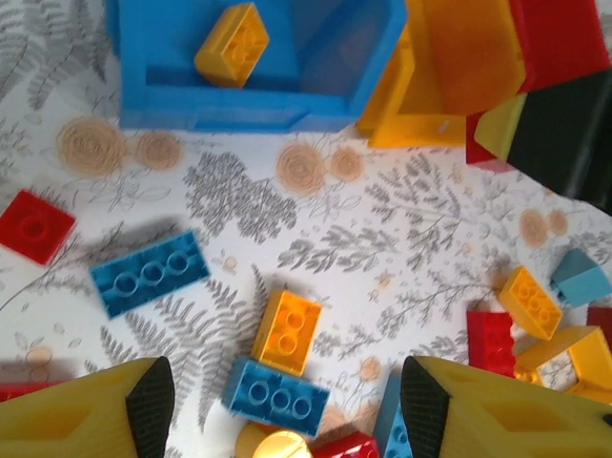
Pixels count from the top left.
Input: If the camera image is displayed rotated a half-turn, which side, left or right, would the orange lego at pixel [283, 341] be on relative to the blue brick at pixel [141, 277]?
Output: Left.
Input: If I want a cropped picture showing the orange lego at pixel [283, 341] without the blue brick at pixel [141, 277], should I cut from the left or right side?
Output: Left.
